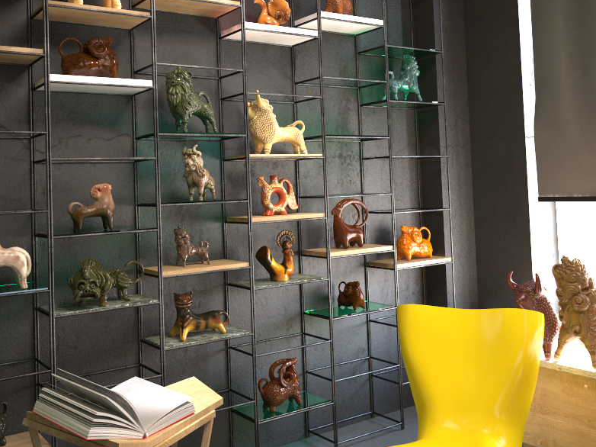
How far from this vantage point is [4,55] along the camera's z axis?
2.83 m

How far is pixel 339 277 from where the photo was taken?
416 centimetres

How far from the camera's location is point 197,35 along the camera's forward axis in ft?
11.7

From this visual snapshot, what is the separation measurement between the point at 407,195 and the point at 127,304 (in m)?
2.10

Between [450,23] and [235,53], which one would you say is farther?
[450,23]

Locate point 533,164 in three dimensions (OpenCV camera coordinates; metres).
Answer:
(1.49, -0.37, 4.25)

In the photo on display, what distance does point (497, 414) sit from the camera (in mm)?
2919

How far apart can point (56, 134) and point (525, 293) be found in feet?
8.01

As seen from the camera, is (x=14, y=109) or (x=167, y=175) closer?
(x=14, y=109)

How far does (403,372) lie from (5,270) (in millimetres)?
2563

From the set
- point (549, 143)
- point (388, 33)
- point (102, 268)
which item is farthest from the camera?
point (388, 33)

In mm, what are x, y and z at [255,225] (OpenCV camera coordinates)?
(-238, 9, 3802)

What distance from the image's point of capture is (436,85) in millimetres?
4371

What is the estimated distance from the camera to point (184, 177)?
3362 mm

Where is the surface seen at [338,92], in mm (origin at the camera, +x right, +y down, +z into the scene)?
(248, -809, 4121)

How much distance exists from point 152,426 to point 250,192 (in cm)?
128

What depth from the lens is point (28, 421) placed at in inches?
106

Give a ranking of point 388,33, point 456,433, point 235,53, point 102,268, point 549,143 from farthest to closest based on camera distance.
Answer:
point 388,33 → point 549,143 → point 235,53 → point 102,268 → point 456,433

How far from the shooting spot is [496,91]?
14.2 feet

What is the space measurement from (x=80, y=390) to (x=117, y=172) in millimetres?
1126

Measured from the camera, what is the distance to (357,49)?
4189mm

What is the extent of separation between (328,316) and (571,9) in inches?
90.0

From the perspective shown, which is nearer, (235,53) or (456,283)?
(235,53)
